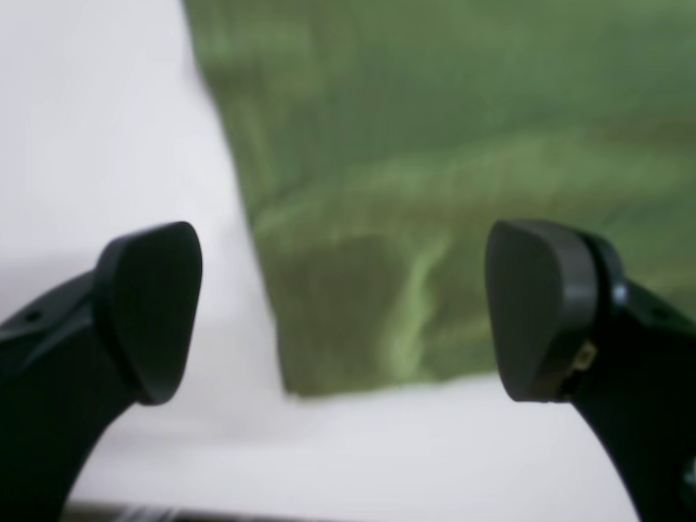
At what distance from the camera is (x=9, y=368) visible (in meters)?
0.059

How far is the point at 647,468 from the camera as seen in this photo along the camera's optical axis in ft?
0.214

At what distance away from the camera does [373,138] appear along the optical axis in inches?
7.29

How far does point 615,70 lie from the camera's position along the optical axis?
0.155 meters

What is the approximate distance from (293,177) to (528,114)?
0.102 m

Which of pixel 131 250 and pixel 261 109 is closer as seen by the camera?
pixel 131 250

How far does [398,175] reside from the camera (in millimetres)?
180

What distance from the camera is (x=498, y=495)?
175 mm

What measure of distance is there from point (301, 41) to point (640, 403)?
189mm

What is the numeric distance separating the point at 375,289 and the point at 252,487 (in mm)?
127

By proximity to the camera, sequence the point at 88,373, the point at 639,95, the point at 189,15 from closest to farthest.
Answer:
the point at 88,373 → the point at 639,95 → the point at 189,15

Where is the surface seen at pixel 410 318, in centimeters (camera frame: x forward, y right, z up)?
(18.1, 2.7, -2.5)

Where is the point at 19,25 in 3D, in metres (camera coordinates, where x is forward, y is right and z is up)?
(0.253, -0.193, 0.138)

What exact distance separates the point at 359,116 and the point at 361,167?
0.88 inches

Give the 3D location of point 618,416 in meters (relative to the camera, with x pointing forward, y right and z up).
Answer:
(0.070, 0.046, -0.026)

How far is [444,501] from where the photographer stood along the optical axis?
7.23 inches

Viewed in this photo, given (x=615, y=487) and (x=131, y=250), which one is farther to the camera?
(x=615, y=487)

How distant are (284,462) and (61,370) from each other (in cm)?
16.8

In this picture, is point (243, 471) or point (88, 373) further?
point (243, 471)

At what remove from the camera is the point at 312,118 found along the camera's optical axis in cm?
19.4

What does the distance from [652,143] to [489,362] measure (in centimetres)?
10.0

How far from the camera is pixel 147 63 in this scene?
223 mm

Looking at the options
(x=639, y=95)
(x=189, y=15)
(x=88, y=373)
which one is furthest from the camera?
(x=189, y=15)
